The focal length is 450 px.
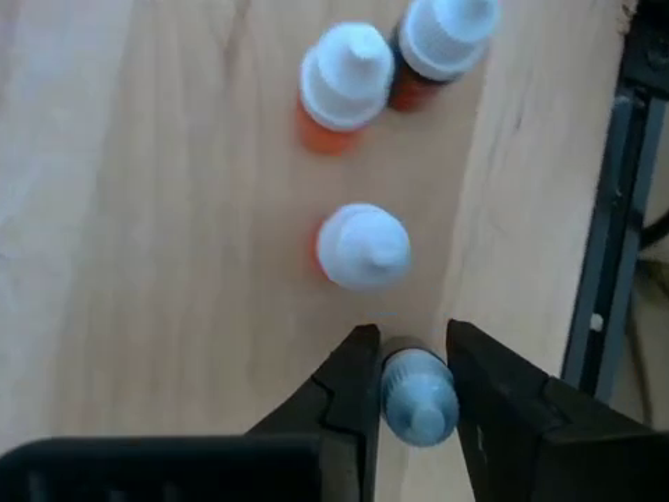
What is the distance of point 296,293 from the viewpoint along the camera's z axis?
116 millimetres

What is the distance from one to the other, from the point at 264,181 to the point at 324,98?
0.112ft

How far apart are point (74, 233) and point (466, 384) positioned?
0.307ft

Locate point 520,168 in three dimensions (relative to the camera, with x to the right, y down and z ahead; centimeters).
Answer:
(5.2, -2.3, 12.3)

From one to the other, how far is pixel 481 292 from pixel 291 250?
53 mm

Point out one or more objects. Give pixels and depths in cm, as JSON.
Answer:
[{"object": "pale-capped food coloring bottle", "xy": [418, 399], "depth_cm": 7.7}]

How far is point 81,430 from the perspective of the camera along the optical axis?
109 millimetres

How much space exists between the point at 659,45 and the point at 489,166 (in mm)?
69

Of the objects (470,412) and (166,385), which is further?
(166,385)

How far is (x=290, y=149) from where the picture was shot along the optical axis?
4.55 inches

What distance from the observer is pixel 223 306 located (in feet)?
0.371

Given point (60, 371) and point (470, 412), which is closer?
point (470, 412)

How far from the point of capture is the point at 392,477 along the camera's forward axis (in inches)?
4.71

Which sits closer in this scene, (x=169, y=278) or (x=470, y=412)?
(x=470, y=412)

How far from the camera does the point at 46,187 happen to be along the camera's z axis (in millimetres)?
108

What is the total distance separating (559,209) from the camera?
4.93 inches

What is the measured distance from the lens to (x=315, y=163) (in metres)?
0.117

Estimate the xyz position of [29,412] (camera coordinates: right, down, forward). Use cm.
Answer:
(-7.0, 3.7, 10.8)
